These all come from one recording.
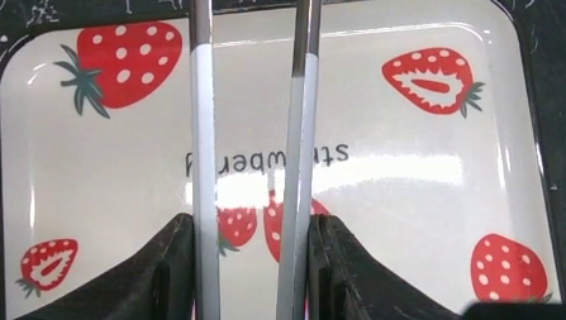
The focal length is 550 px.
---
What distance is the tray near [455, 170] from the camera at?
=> 36.0cm
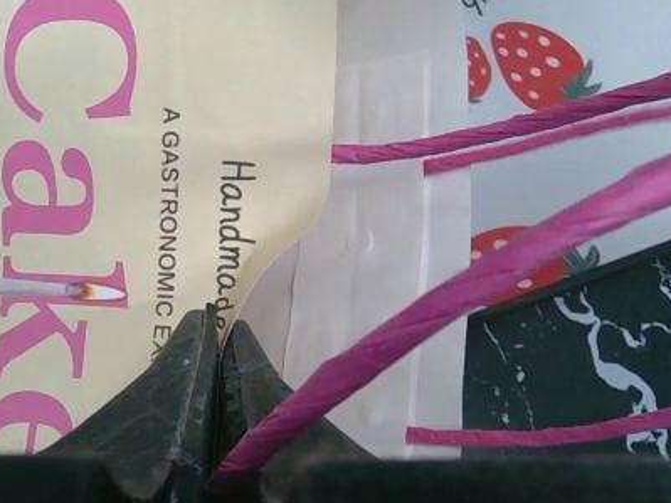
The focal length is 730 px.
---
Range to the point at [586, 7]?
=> 42.1cm
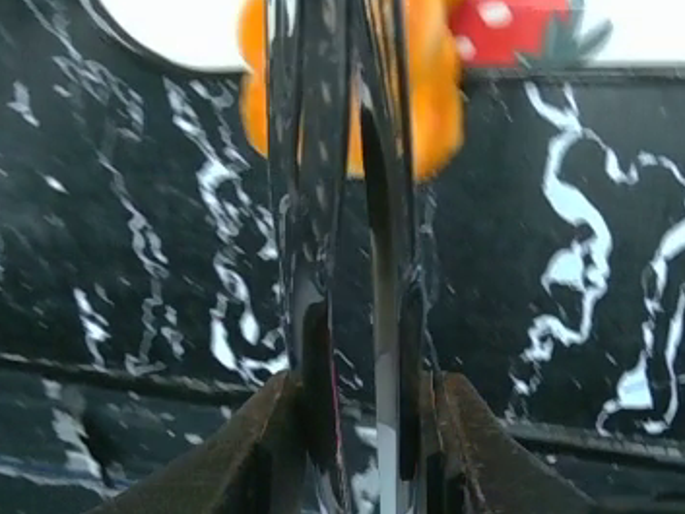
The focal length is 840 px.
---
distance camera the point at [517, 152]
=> 29.4cm
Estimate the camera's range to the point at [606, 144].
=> 28.2cm
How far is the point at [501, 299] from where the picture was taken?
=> 32.5cm
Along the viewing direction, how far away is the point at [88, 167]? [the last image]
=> 35.1cm
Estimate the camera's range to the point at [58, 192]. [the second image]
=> 14.7cm
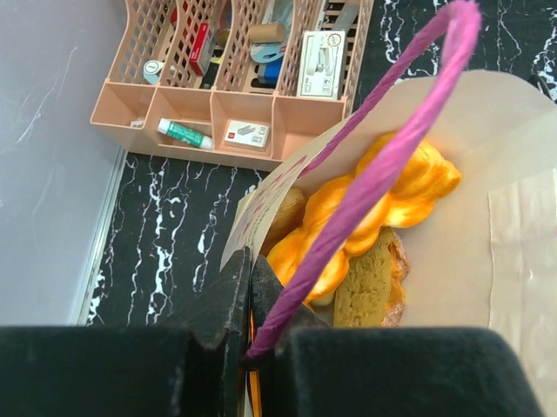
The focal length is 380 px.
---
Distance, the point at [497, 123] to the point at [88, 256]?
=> 51.9cm
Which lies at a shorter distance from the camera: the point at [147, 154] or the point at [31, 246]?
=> the point at [31, 246]
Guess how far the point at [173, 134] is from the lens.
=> 48.6cm
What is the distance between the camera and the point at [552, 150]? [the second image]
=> 40.0cm
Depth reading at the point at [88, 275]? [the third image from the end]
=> 14.5cm
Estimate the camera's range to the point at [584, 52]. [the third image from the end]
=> 41.6cm
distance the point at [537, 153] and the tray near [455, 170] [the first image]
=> 5.6cm
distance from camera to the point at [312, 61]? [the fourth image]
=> 48.5cm
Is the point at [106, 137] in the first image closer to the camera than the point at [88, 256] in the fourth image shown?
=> yes
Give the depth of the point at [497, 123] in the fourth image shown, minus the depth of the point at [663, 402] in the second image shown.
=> -16.5cm
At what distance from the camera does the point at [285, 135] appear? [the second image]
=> 15.0cm
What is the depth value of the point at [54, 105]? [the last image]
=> 47.0cm
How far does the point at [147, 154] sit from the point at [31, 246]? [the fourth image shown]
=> 20.1cm
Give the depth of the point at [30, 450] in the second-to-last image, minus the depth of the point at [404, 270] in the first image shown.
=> 10.6cm
